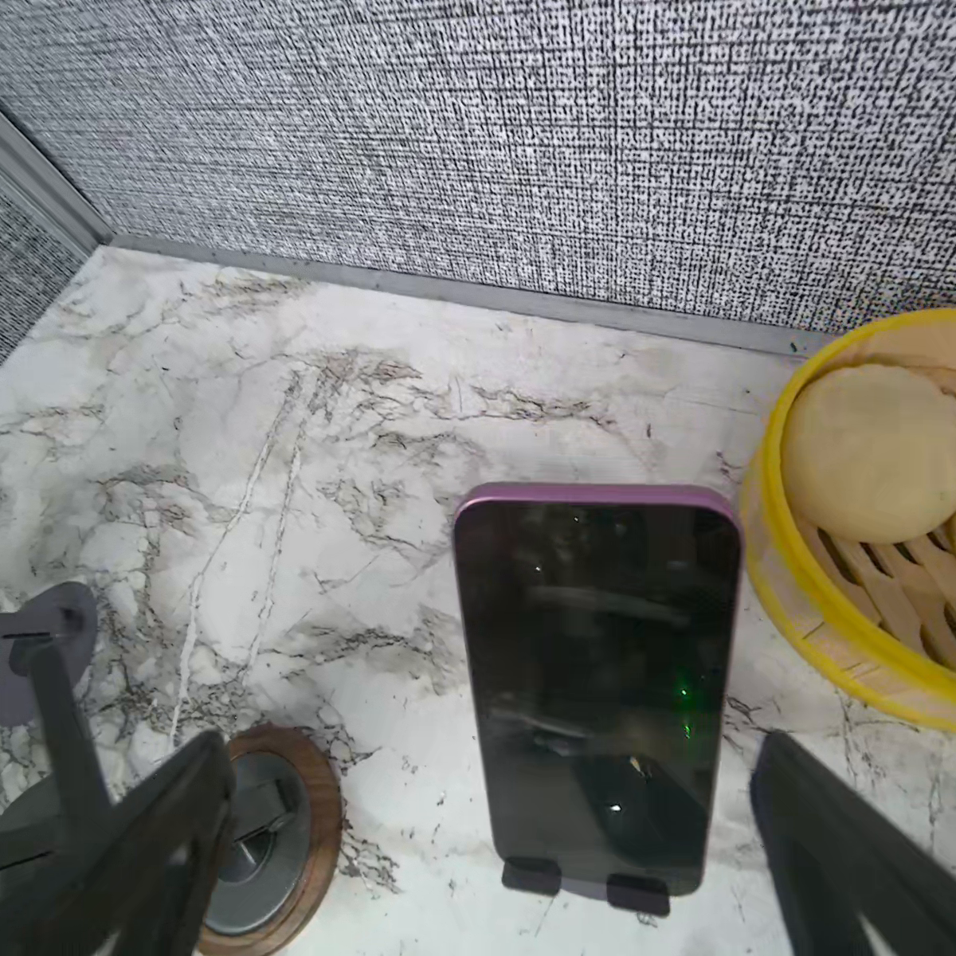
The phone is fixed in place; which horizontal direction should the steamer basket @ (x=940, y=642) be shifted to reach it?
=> left
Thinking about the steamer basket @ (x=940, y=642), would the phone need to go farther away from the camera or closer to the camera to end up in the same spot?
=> farther
